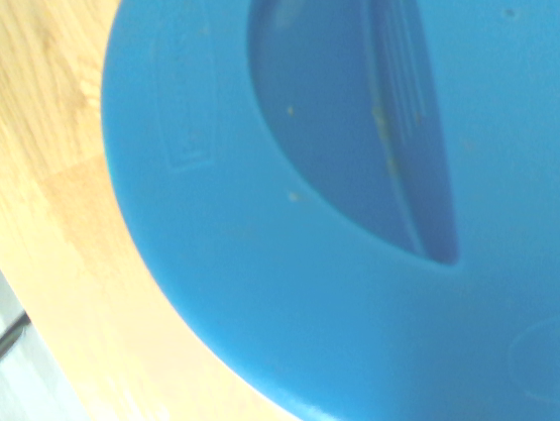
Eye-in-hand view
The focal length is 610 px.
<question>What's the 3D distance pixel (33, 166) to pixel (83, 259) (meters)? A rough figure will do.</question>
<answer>0.06m</answer>
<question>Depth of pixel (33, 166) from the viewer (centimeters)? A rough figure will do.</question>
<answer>35cm</answer>
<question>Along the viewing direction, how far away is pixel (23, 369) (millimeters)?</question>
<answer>1247mm</answer>
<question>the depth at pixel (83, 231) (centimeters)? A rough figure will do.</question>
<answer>36cm</answer>
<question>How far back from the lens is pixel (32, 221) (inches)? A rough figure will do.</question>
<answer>14in</answer>
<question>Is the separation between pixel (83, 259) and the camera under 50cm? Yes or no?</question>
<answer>yes</answer>
